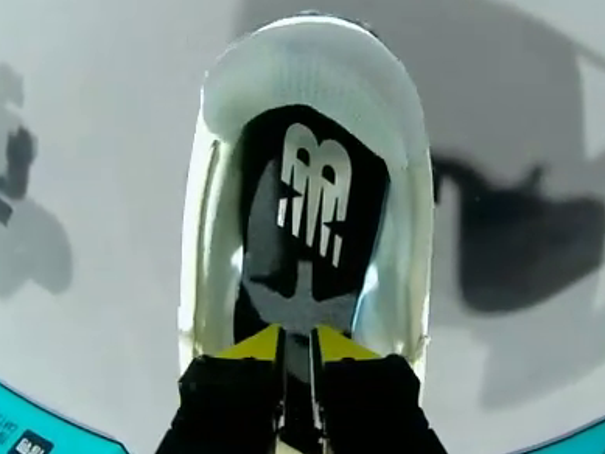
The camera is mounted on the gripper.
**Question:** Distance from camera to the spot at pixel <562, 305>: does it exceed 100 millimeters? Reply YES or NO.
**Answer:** YES

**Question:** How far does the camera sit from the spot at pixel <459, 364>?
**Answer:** 20.4 centimeters

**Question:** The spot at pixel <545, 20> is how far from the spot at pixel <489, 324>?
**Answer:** 20.4 centimeters

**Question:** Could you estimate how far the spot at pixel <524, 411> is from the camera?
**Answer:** 22.0 centimeters

